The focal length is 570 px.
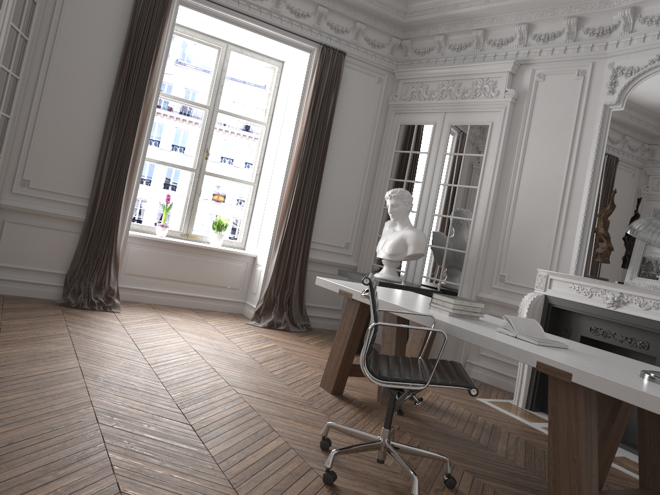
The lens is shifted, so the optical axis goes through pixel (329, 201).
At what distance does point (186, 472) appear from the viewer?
235cm

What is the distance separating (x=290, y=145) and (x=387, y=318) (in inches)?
110

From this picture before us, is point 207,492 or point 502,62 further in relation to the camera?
point 502,62

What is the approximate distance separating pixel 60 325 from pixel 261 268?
2.38 meters

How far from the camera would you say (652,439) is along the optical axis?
8.77ft

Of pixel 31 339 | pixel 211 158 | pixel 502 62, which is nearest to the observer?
pixel 31 339

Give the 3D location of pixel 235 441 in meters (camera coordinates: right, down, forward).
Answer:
(-0.46, 1.17, 2.77)

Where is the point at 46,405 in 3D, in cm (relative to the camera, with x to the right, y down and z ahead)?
(-137, 98, 274)

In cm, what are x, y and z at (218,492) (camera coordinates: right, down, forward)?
(-44, 114, 223)

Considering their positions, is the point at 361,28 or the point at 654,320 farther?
the point at 361,28

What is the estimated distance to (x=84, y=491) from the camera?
2046 mm

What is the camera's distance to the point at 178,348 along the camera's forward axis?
14.3 feet

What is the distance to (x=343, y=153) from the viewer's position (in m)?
6.60

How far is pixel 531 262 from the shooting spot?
5291 mm

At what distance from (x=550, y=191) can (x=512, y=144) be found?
0.64 m

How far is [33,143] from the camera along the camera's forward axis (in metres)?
5.07

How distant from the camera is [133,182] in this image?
545cm

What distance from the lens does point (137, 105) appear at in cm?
542

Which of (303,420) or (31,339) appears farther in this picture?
(31,339)

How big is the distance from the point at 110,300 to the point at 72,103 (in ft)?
6.03

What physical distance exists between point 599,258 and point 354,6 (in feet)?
12.3

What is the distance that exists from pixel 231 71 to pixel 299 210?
13.8 ft

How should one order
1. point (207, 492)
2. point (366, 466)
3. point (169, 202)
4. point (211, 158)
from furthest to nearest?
1. point (211, 158)
2. point (169, 202)
3. point (366, 466)
4. point (207, 492)
